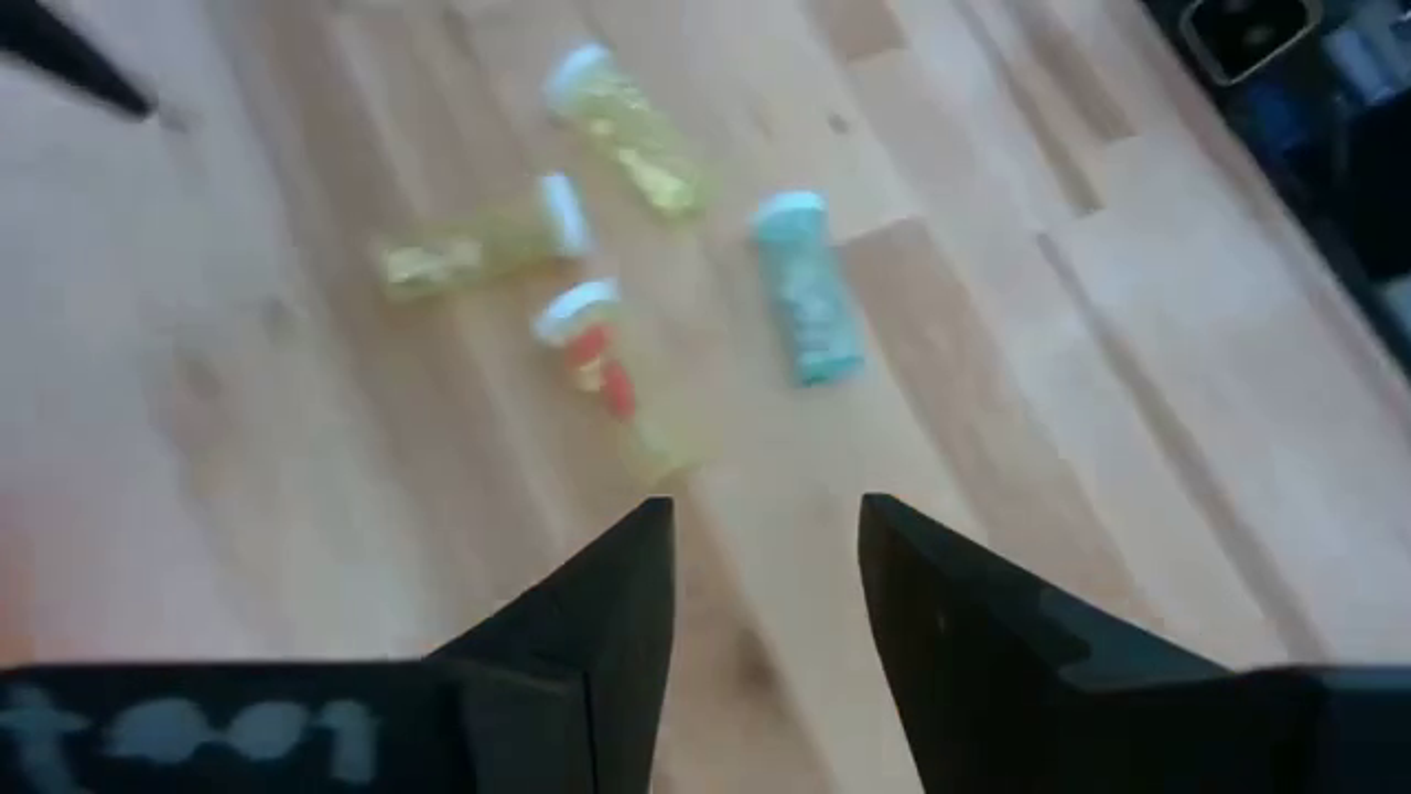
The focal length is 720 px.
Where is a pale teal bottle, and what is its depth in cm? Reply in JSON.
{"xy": [810, 296], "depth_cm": 24.4}
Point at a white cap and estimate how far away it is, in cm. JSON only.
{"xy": [561, 197], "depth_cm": 21.9}
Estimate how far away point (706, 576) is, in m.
0.222
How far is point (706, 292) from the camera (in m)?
0.250
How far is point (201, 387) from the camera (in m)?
0.204
